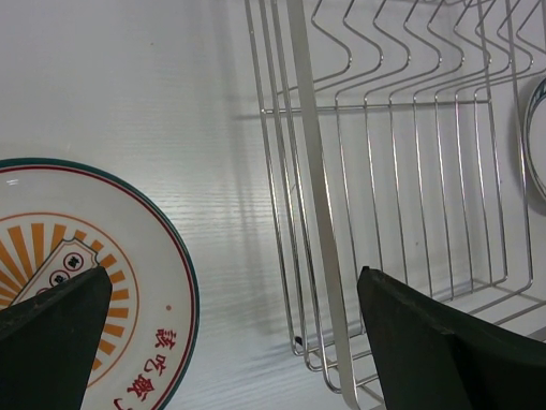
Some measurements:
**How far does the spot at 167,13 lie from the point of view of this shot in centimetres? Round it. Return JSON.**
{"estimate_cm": 31}

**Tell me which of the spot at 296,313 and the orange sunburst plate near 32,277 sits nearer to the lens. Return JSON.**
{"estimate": "orange sunburst plate near 32,277"}

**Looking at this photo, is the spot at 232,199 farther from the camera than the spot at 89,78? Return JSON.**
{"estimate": true}

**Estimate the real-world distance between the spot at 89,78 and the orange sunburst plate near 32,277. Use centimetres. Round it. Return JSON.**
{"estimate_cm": 14}

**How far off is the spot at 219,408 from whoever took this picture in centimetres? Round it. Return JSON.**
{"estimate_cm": 32}

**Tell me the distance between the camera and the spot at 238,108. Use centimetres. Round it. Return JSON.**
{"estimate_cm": 34}

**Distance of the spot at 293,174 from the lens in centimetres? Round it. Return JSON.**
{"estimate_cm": 36}

